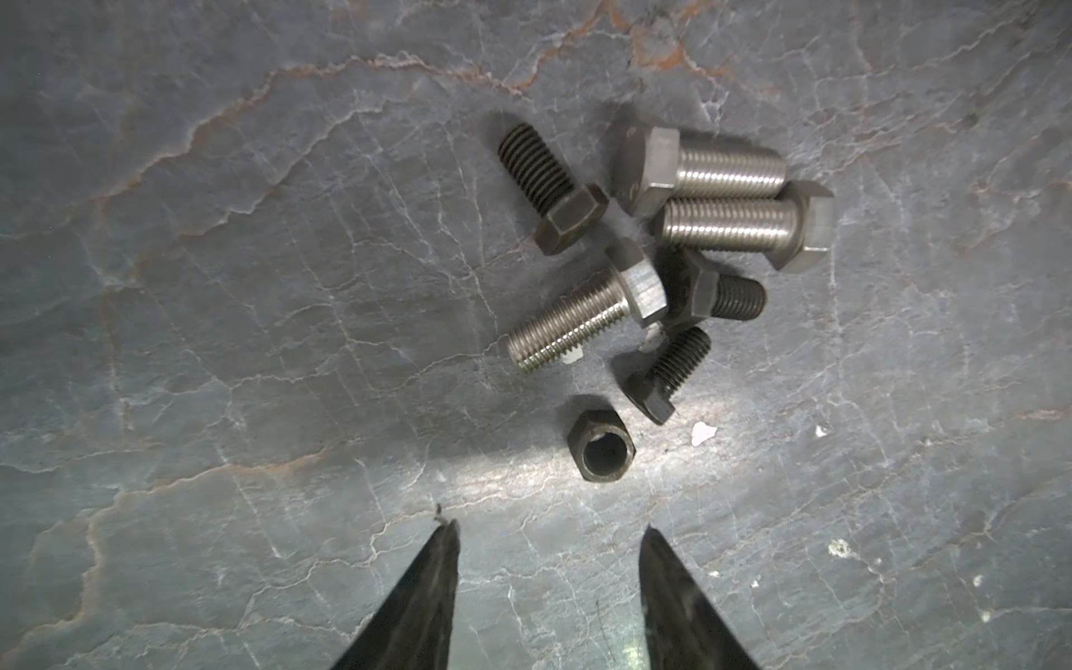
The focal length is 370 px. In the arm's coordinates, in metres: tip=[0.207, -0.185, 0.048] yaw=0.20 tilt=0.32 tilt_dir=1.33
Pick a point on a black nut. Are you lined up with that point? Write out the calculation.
Black nut: at (601, 443)
Where the gripper would land: (530, 462)
Error right in the image ≈ 0.023 m
Error up in the image ≈ 0.009 m
Image right, in the arm's axes = (cos(yaw), sin(yaw)) = (cos(0.20), sin(0.20)) = (0.980, 0.199)
Image up, in the arm's axes = (-sin(yaw), cos(yaw)) = (-0.199, 0.980)
Move = error right × image right + error up × image up = 0.023 × (0.980, 0.199) + 0.009 × (-0.199, 0.980) = (0.021, 0.013) m
New position = tip + move = (0.207, -0.185) + (0.021, 0.013) = (0.228, -0.172) m
Distance to move = √(0.021² + 0.013²) = 0.025 m
Lined up (within 0.02 m)? 0.025 ≥ 0.02, so no
